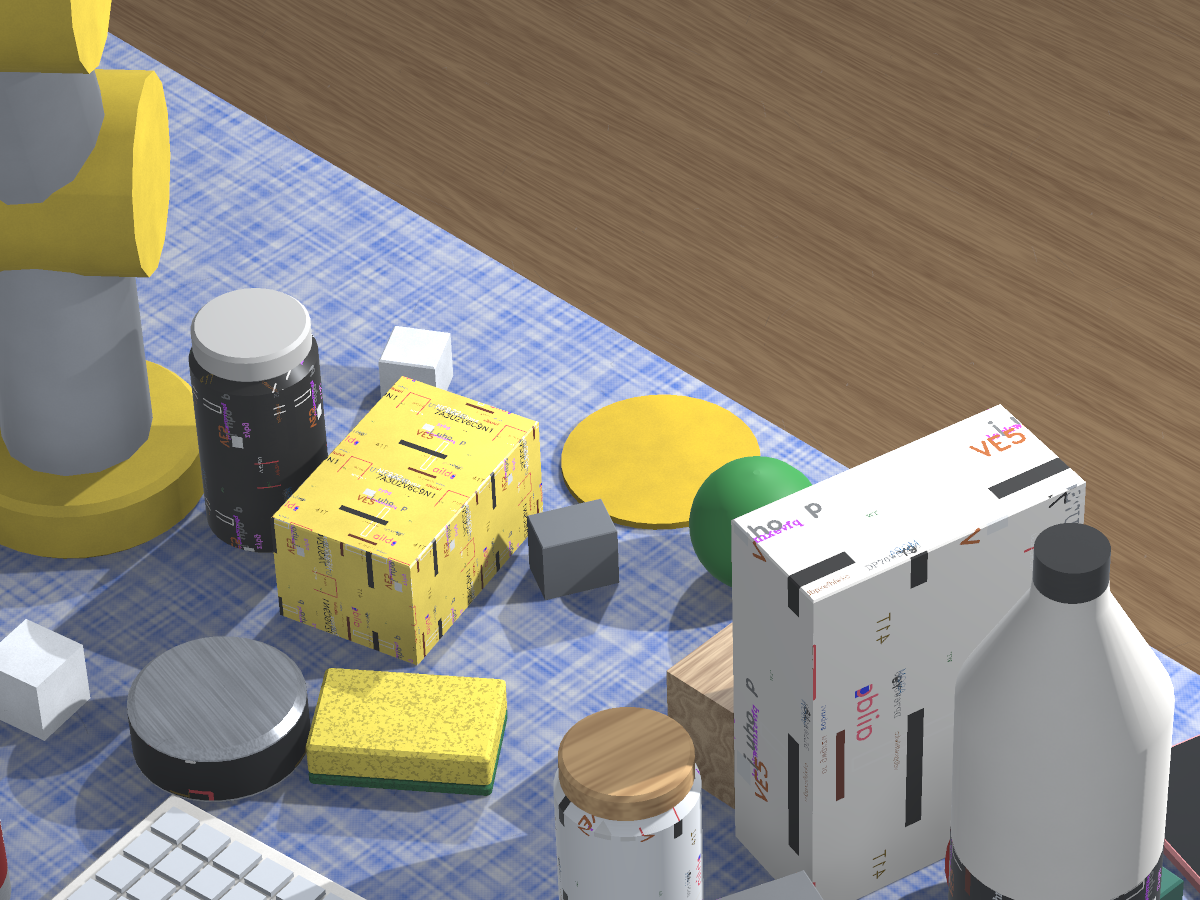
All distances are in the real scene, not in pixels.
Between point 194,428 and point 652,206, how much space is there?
1272mm

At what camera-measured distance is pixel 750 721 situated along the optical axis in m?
1.965

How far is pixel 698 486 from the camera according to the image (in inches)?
87.17

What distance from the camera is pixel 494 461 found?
84.27 inches

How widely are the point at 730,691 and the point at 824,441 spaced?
3.997 feet

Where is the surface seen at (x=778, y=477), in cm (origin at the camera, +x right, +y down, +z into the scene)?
(8.7, 1.3, 212.4)

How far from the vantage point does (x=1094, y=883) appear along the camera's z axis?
1769 mm

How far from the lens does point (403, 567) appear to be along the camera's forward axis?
2085mm

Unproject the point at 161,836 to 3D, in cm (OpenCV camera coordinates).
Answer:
(-20.2, 17.8, 202.1)

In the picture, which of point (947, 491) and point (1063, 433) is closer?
point (947, 491)

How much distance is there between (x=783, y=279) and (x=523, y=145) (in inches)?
10.73

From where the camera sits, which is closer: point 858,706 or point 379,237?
point 858,706

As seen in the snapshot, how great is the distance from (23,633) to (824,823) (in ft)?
1.352

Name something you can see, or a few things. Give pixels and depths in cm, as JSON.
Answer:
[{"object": "box", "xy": [407, 519], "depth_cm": 210.9}, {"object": "cube", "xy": [416, 358], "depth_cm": 225.7}]

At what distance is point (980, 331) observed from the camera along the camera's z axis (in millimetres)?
3315

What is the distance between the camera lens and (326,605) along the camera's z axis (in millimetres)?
2132

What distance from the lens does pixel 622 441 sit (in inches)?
88.30

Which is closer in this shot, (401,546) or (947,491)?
(947,491)
